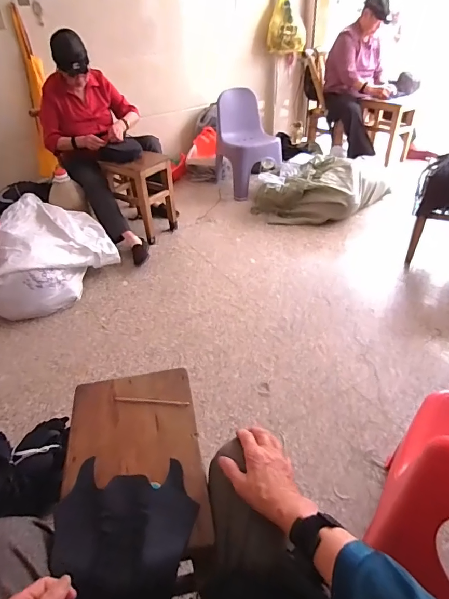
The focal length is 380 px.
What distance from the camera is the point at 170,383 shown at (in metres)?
0.761

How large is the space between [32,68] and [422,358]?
90.80 inches

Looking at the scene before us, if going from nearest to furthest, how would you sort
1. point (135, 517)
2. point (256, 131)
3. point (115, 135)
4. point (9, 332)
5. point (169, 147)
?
point (135, 517) → point (9, 332) → point (115, 135) → point (256, 131) → point (169, 147)

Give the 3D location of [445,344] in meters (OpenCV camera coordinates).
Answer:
(0.744, 0.147, 1.340)

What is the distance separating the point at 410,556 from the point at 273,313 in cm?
99.3

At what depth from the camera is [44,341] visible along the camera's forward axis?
1.459m

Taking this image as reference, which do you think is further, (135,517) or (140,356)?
(140,356)

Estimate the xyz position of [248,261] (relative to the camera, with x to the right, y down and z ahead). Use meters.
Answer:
(0.106, -0.181, 1.786)

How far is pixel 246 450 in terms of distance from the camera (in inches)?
21.93

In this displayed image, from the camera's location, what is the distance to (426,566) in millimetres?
567

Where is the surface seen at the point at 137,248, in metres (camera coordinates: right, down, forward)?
(-0.423, -0.249, 1.813)

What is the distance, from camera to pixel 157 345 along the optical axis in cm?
140.0

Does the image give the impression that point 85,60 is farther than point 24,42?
No

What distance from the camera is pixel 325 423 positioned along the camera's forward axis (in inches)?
44.90

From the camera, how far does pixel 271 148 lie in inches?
86.49

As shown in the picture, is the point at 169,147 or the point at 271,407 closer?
the point at 271,407

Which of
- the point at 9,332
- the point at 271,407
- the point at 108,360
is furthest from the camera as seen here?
the point at 9,332

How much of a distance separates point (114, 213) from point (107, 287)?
421 millimetres

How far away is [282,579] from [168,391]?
14.45 inches

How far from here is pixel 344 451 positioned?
41.98 inches

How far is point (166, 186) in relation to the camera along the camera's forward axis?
193.3 centimetres

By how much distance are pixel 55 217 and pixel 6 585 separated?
4.795 feet

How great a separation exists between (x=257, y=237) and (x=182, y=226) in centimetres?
43.6
